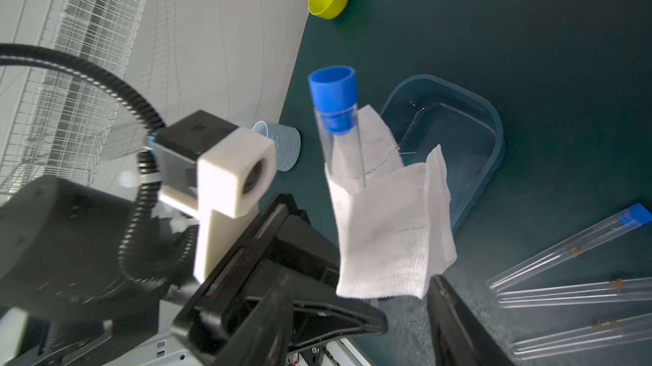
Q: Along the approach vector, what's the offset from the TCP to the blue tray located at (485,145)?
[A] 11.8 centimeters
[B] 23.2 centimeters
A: [B] 23.2 centimeters
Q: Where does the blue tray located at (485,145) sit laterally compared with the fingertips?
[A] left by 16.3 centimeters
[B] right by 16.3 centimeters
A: [B] right by 16.3 centimeters
